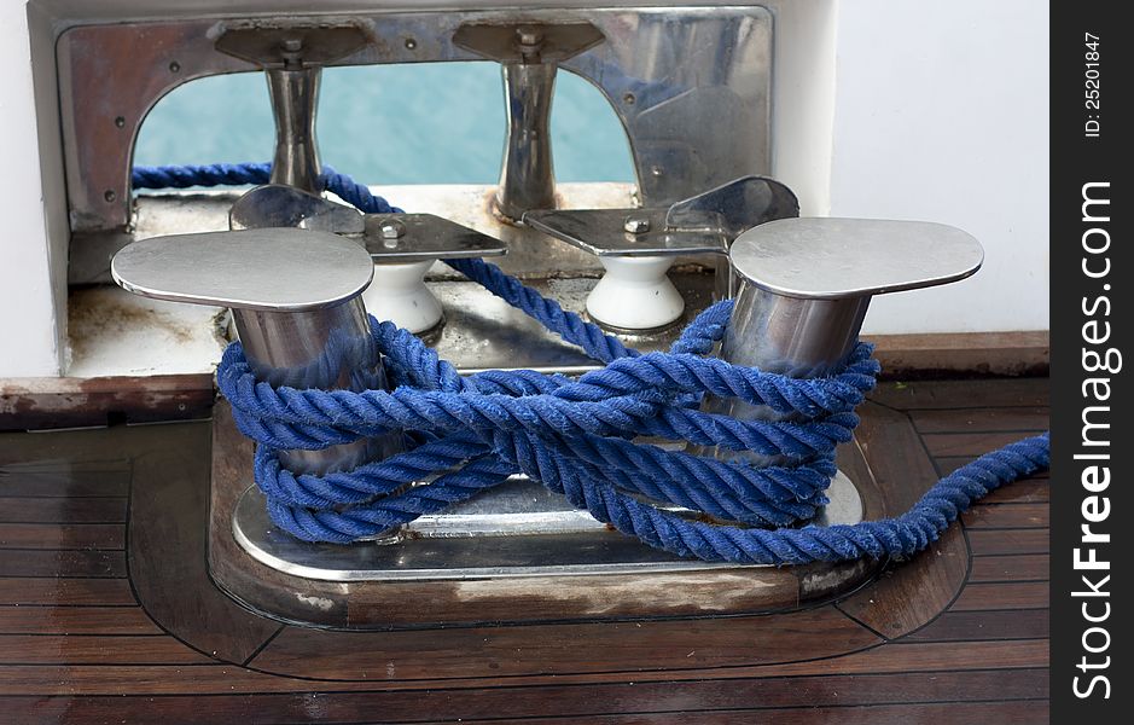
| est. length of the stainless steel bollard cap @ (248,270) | 0.5 ft |
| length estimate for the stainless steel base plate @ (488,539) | 1.3 ft |
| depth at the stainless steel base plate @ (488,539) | 4.7 ft |
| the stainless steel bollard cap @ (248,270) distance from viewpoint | 4.4 ft |
